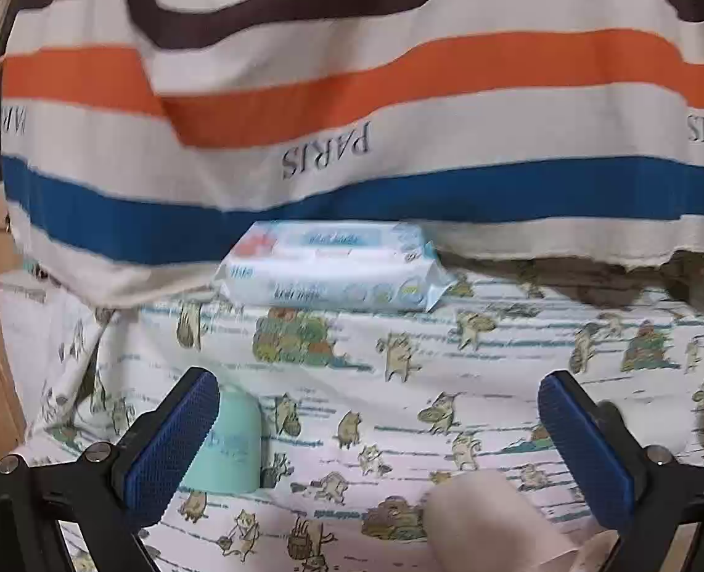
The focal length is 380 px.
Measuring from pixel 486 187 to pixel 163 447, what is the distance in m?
0.37

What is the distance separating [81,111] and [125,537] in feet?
1.26

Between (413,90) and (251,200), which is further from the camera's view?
(251,200)

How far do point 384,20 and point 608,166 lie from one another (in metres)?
0.29

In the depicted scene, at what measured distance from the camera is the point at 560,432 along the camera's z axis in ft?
0.29

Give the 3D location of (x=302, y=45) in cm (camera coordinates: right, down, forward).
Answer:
(-5.3, -23.9, 32.2)

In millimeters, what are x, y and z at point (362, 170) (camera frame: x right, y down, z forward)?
(11, -125, 398)

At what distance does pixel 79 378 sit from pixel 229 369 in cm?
17.6

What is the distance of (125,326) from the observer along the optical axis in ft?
1.13

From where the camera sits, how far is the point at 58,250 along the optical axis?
1.021ft

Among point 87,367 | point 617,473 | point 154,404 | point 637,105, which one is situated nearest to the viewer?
point 617,473

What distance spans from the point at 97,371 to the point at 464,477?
1.182 feet

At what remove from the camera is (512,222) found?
0.38 metres

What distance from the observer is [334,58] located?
0.35 meters

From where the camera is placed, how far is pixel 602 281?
44.4 centimetres

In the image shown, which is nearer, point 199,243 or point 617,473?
point 617,473

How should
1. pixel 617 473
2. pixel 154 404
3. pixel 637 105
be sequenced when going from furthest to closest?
pixel 154 404 → pixel 637 105 → pixel 617 473

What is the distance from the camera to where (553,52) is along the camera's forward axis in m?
0.30

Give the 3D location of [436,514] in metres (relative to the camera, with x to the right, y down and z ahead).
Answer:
(0.057, 0.164, 0.231)

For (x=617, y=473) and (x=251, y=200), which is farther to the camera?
(x=251, y=200)

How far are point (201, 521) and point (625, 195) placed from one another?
1.612ft

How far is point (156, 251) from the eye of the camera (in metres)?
0.34

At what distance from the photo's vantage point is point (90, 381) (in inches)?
12.97
